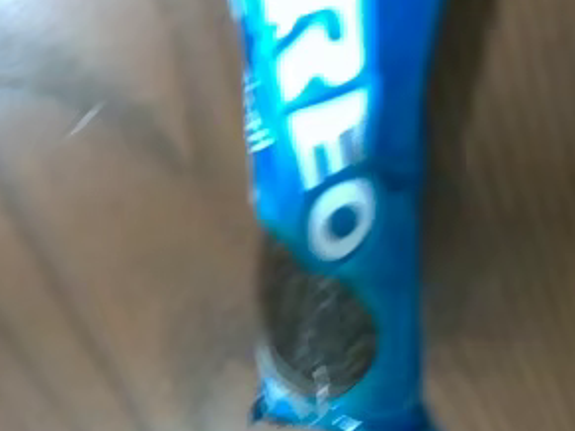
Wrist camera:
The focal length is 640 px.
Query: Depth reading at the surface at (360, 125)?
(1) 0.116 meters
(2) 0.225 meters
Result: (1) 0.116 meters
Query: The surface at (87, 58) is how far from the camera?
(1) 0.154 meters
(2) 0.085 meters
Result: (1) 0.154 meters
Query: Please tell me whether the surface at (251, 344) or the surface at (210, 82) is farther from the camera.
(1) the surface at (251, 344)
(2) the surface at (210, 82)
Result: (1) the surface at (251, 344)
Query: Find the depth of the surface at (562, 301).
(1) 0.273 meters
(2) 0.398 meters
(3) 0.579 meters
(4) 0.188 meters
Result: (4) 0.188 meters
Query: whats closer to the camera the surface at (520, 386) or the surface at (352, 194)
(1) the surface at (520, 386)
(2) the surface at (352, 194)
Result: (2) the surface at (352, 194)
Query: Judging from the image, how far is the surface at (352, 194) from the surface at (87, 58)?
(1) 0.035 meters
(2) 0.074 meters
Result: (2) 0.074 meters
